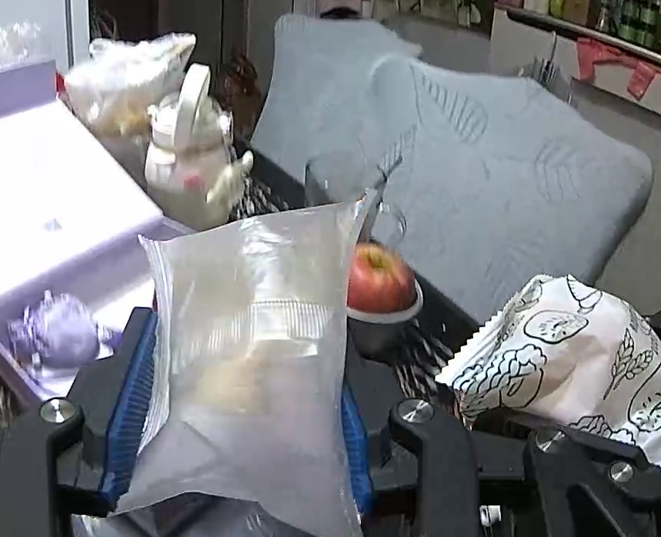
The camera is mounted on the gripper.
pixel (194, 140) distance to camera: 18 inches.
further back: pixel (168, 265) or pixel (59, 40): Pixel (59, 40).
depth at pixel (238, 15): 105 inches.
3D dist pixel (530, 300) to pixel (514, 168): 19 inches.
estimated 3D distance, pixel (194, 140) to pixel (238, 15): 106 inches.
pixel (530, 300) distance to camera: 6 inches.
